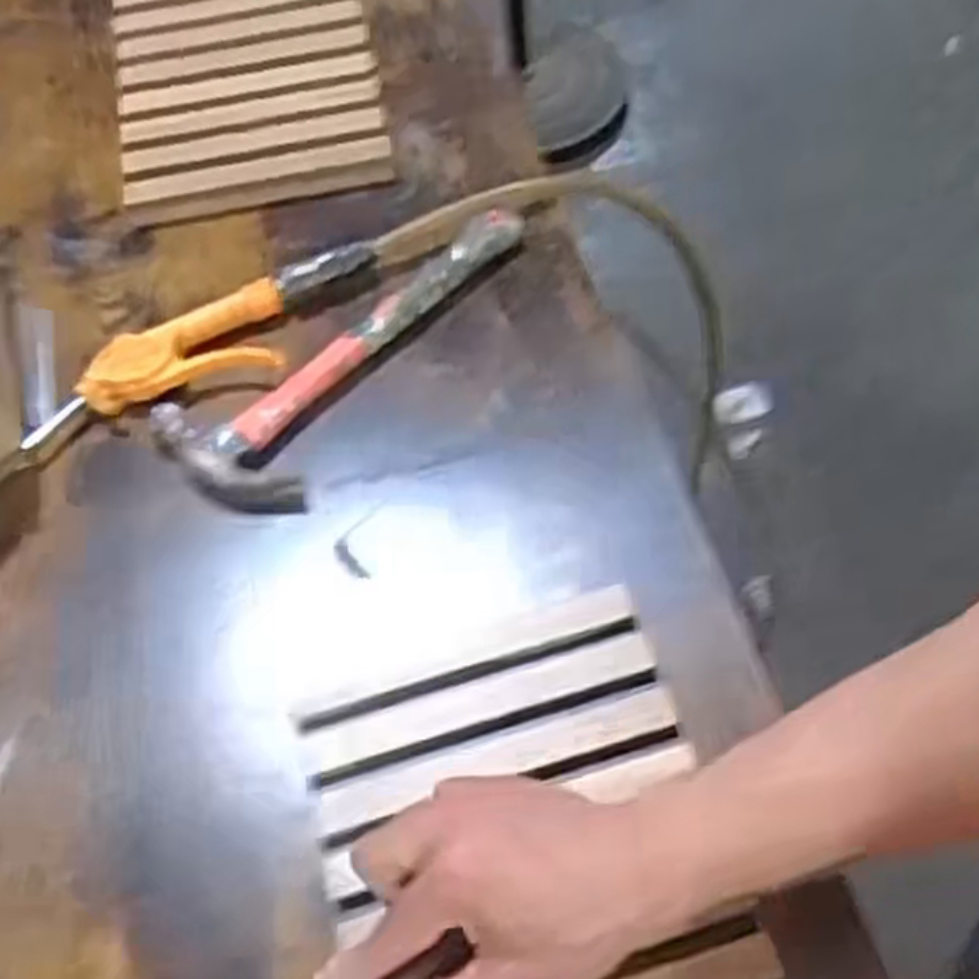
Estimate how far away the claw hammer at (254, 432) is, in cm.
70.1
